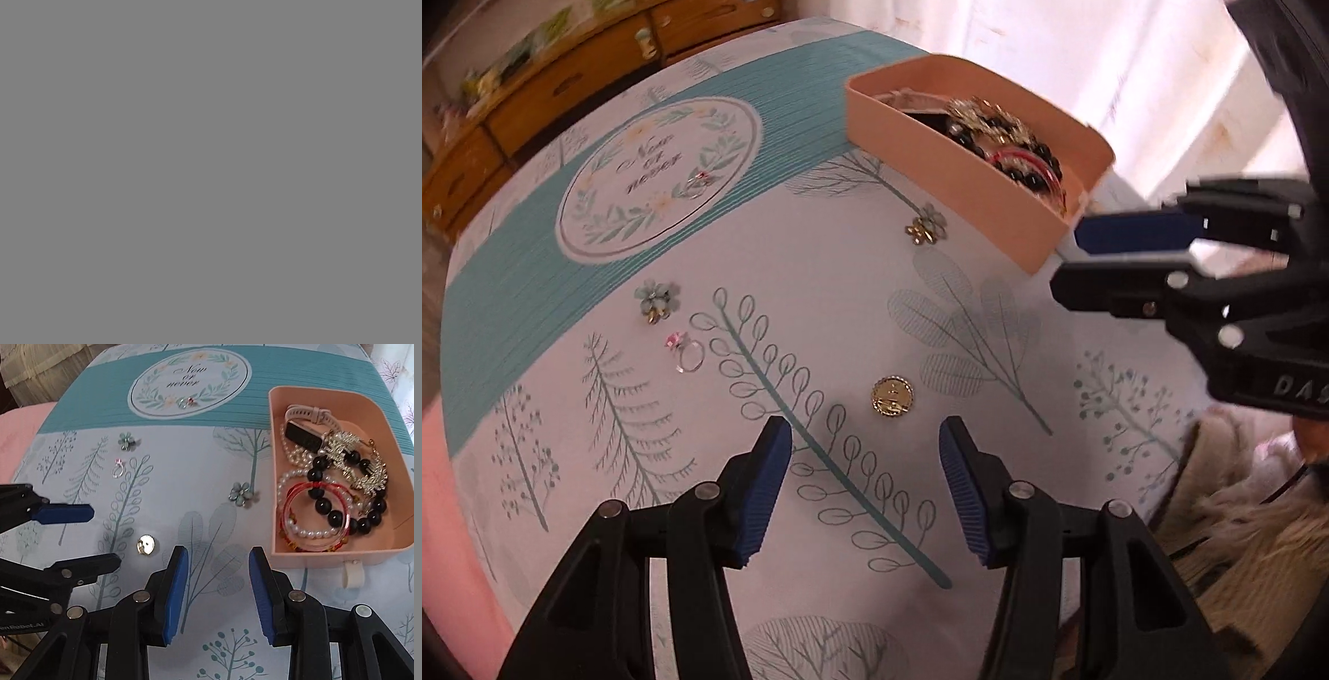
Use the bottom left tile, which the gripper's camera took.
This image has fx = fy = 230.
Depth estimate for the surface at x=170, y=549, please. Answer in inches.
8.2 inches

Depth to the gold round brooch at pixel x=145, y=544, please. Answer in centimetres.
21.3 centimetres

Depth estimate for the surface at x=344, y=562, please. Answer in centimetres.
14.5 centimetres

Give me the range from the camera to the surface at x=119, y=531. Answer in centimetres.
22.6 centimetres

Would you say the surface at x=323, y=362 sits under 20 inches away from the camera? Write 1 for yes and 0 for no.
1

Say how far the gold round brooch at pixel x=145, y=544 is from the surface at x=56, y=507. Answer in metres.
0.093 metres

